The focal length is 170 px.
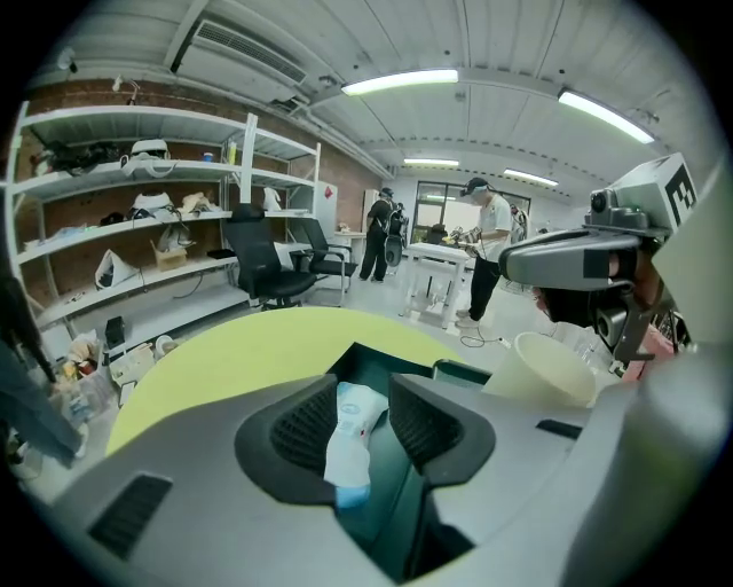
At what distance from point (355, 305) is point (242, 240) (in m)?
1.464

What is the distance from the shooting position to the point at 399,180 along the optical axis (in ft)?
17.616

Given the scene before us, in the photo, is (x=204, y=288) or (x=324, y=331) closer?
(x=324, y=331)

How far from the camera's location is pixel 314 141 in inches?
100.87

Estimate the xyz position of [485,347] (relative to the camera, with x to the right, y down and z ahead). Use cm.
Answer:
(123.9, 59.3, 155.9)

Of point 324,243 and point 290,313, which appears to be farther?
point 324,243

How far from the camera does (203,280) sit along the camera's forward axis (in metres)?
1.633

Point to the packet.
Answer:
(351, 431)

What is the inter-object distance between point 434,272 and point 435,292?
1114mm

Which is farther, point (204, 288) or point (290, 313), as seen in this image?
point (204, 288)

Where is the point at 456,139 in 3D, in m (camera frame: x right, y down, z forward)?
(1.897, -3.174, 2.715)

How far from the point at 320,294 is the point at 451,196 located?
5.535 metres

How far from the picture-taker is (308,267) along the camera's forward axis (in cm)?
191.2

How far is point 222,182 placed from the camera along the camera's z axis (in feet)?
4.883

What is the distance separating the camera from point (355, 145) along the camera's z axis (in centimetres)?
292.9

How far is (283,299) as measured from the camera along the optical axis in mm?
1512

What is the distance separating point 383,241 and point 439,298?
1.305 m

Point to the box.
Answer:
(394, 365)

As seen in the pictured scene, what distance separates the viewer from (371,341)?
385 mm
